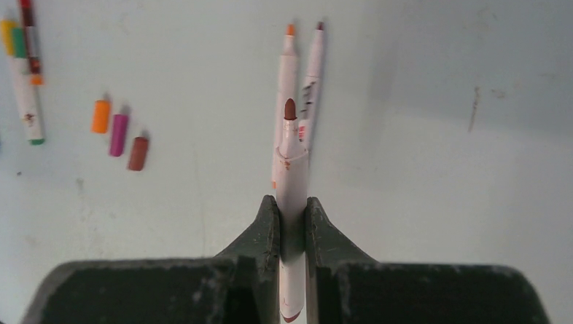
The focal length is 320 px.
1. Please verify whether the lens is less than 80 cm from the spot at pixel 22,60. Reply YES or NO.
YES
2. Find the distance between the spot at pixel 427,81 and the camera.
The spot at pixel 427,81 is at a depth of 18.0 cm.
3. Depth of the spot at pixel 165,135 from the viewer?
The distance from the camera to the spot at pixel 165,135 comes out to 27.7 cm.
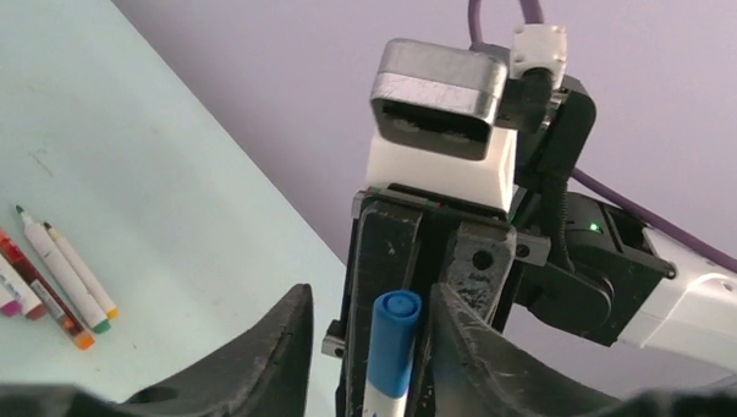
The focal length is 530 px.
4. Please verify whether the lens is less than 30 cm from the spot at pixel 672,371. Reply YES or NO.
NO
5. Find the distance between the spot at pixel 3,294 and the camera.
The spot at pixel 3,294 is at a depth of 34.0 cm.
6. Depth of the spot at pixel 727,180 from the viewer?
The distance from the camera to the spot at pixel 727,180 comes out to 57.4 cm.
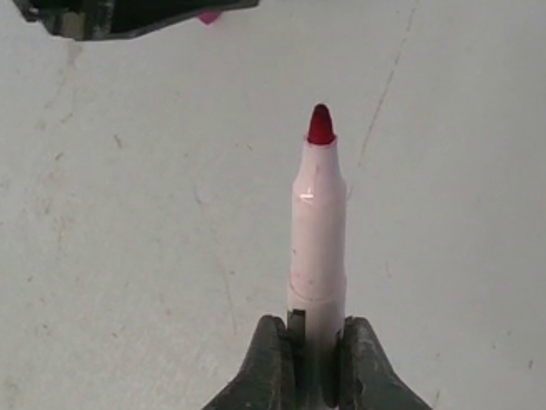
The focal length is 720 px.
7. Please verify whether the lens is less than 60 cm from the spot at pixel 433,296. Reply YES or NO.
YES
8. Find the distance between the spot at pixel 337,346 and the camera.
The spot at pixel 337,346 is at a depth of 12.5 cm.
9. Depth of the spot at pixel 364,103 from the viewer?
The distance from the camera to the spot at pixel 364,103 comes out to 28.1 cm.
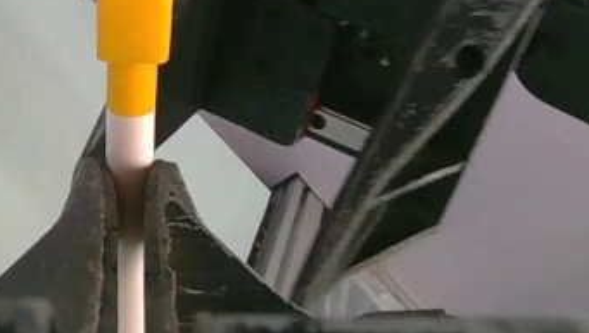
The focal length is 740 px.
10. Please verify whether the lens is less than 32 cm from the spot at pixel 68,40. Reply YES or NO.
NO
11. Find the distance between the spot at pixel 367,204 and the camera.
The spot at pixel 367,204 is at a depth of 19.3 cm.
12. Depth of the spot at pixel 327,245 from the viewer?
The distance from the camera to the spot at pixel 327,245 comes out to 18.9 cm.
